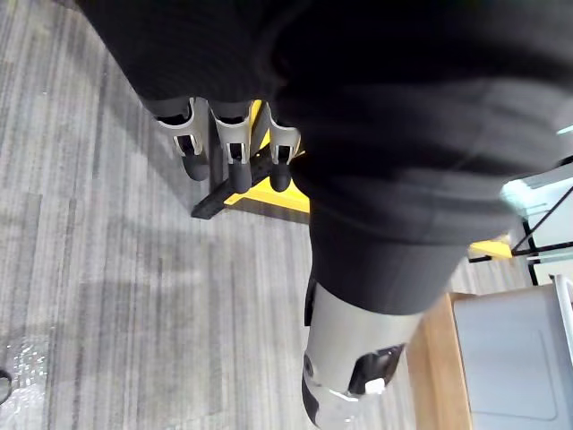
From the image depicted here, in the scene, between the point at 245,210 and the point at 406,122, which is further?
the point at 245,210

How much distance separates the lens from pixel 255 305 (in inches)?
27.58

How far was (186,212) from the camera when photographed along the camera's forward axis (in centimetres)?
65.2

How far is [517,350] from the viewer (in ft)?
2.853

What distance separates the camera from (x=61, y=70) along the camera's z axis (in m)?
0.571

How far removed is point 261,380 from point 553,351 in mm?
858

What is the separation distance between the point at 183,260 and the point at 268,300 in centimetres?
24.6

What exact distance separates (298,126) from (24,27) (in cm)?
83.3

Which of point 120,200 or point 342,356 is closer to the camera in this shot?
point 342,356

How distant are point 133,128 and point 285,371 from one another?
69.8 centimetres

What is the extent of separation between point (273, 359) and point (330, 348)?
681 millimetres

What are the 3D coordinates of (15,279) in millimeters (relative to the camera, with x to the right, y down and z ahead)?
(-463, 95, 450)

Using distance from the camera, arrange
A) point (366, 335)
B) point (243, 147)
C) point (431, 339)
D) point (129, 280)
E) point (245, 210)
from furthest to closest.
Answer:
1. point (431, 339)
2. point (245, 210)
3. point (129, 280)
4. point (243, 147)
5. point (366, 335)

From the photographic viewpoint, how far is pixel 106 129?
0.595 meters

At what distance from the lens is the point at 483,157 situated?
1.97 inches

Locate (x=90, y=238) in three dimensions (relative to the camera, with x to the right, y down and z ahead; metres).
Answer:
(-0.392, 0.030, 0.528)

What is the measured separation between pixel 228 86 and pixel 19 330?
0.598 meters

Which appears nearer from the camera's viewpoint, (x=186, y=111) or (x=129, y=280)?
(x=186, y=111)

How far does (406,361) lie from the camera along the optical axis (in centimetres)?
105.1

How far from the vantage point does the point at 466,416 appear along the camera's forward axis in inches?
37.04

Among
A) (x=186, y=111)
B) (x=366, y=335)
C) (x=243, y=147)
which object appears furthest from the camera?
(x=243, y=147)

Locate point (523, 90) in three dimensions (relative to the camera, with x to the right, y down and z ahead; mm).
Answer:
(39, -22, 45)

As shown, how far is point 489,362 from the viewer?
932 millimetres
